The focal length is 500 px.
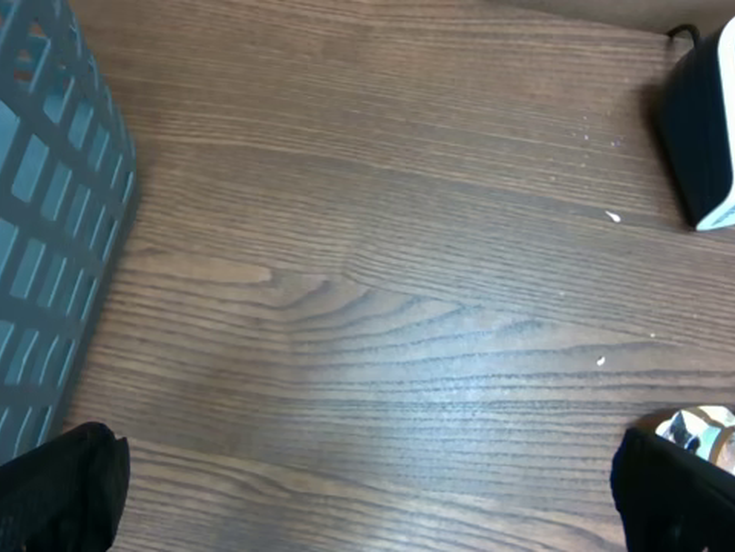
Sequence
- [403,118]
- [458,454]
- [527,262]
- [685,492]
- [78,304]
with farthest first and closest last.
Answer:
[403,118] → [527,262] → [458,454] → [78,304] → [685,492]

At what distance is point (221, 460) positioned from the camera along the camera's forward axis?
305mm

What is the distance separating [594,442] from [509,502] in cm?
6.9

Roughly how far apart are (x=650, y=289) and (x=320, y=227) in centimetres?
23.6

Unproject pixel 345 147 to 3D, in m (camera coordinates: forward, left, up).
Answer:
(0.365, 0.017, 0.094)

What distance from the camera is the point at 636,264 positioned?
0.357 m

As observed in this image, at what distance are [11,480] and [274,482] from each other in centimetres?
25.2

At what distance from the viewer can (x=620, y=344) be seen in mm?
341

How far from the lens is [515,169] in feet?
1.214

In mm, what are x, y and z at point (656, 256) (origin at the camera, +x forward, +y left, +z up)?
(360, -208, 14)

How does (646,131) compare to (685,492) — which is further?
(646,131)

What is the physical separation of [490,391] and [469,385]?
15 millimetres

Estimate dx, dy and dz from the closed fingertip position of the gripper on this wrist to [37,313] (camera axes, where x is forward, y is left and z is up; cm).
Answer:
(12.8, 14.9, 1.7)

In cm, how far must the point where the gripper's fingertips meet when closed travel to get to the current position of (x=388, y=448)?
23.1

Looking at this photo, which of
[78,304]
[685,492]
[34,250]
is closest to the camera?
[685,492]

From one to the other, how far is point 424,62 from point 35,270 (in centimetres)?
30.6

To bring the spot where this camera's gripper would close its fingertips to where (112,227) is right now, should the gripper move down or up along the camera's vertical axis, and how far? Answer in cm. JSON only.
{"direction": "up", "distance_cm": 6.2}

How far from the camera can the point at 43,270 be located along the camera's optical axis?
22.2 cm

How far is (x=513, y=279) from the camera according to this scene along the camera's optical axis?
13.69 inches

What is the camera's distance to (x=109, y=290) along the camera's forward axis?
1.072 ft

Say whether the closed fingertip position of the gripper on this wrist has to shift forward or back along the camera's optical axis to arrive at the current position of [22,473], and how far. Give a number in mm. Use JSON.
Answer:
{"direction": "back", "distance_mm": 22}

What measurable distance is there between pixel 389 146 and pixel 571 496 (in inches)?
10.46

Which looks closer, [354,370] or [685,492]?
[685,492]

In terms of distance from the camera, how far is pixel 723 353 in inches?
13.56

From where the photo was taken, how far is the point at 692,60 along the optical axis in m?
0.332

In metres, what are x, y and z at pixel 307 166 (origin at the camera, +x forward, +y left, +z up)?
(0.360, 0.044, 0.079)

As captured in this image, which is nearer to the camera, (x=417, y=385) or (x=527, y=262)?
(x=417, y=385)
